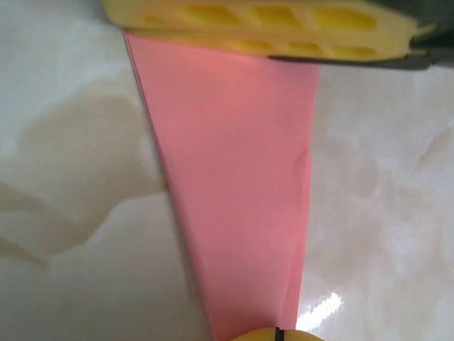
Tell me how far into the scene the pink paper at <231, 115> sits, measured from the camera. Roughly is fine. Don't use digits.
=> four inches
What's the physical length of the pink paper at <231, 115>? Roughly is fine. Don't use digits.
=> three inches
